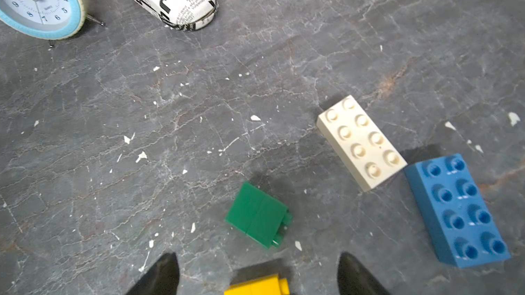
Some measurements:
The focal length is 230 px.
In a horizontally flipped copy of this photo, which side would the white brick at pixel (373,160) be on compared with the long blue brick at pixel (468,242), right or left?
right
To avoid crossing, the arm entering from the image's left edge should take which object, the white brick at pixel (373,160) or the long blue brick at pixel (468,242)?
the white brick
